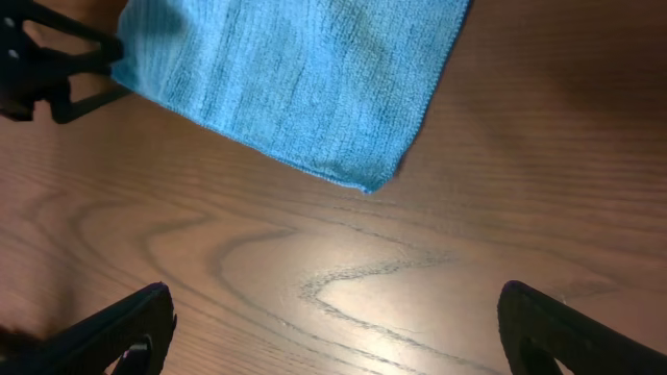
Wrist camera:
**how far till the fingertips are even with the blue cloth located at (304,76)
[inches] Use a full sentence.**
The blue cloth located at (304,76) lies ahead of the gripper tips, along the gripper axis, by 7.5in.

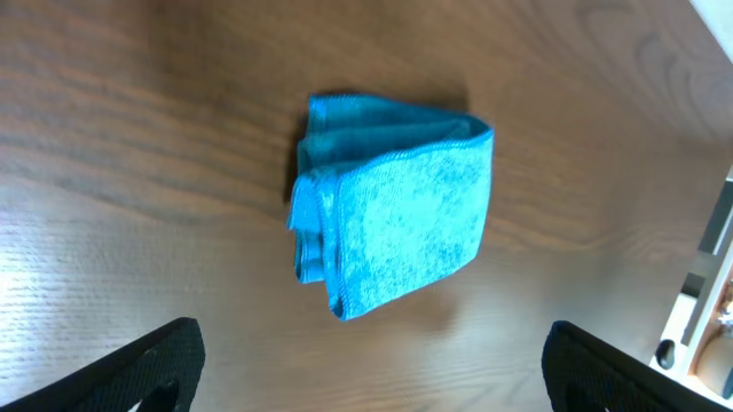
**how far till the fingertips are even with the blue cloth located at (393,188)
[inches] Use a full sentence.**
The blue cloth located at (393,188) lies ahead of the gripper tips, along the gripper axis, by 5.4in.

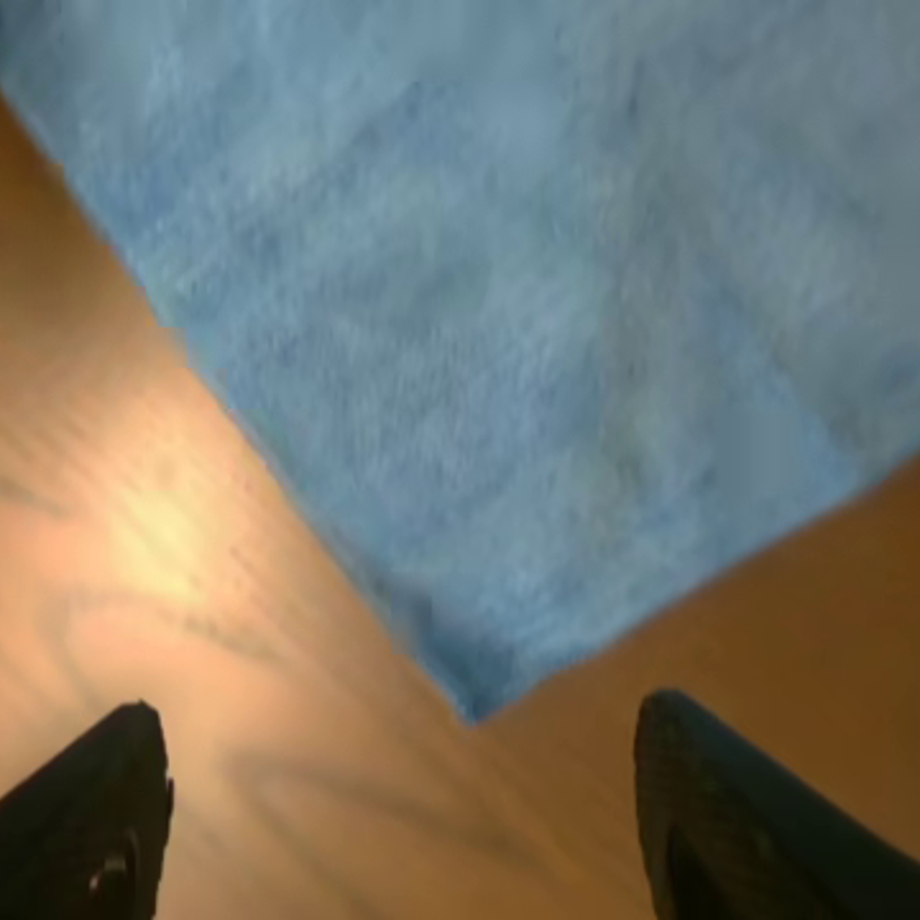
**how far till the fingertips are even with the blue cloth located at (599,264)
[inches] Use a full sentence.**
The blue cloth located at (599,264) lies ahead of the gripper tips, along the gripper axis, by 7.3in.

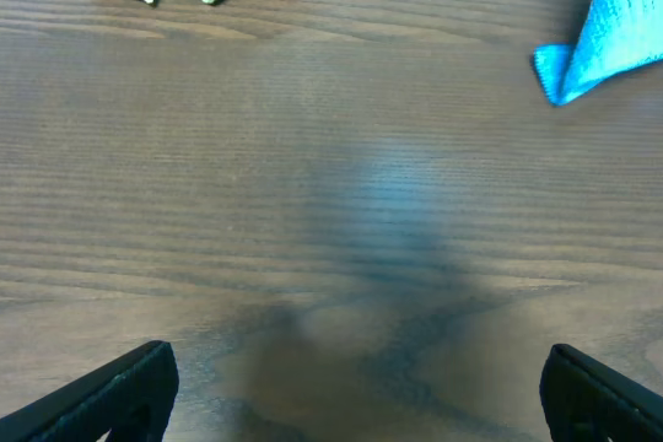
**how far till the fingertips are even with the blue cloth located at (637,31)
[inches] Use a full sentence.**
The blue cloth located at (637,31) lies ahead of the gripper tips, along the gripper axis, by 9.0in.

